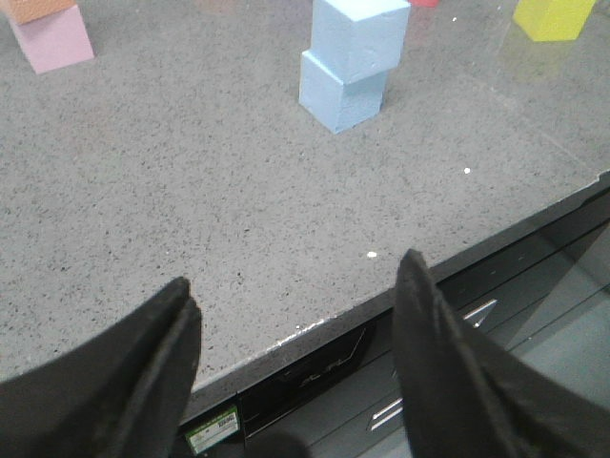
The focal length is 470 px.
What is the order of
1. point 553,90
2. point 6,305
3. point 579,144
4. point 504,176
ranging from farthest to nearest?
1. point 553,90
2. point 579,144
3. point 504,176
4. point 6,305

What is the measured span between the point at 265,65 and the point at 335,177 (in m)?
0.190

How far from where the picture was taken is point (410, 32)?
0.598m

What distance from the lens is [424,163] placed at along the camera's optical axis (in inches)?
17.34

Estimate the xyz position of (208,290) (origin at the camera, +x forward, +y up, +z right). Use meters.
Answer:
(0.342, -0.060, -0.071)

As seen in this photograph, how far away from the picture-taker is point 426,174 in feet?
1.417

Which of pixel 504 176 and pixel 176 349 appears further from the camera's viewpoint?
pixel 504 176

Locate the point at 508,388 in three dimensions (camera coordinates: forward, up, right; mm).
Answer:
(73, -28, 32)

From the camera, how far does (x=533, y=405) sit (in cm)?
6.9

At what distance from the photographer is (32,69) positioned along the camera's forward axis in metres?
0.506

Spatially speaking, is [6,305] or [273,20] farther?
[273,20]

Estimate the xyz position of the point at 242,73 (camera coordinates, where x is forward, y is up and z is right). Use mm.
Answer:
(521, 149, -70)

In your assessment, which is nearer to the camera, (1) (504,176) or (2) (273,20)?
(1) (504,176)

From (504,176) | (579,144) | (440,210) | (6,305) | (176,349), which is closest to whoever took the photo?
(176,349)

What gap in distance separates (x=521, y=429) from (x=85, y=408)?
0.207 feet

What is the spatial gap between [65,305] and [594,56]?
63.3 cm

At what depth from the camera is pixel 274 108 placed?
483 millimetres

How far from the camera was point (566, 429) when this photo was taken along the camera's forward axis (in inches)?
2.52

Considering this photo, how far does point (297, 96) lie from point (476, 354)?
1.446ft

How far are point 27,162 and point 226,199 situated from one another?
0.182 meters

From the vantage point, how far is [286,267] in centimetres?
35.8

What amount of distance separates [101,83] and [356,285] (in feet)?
1.142

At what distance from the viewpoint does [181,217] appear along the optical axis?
0.385m
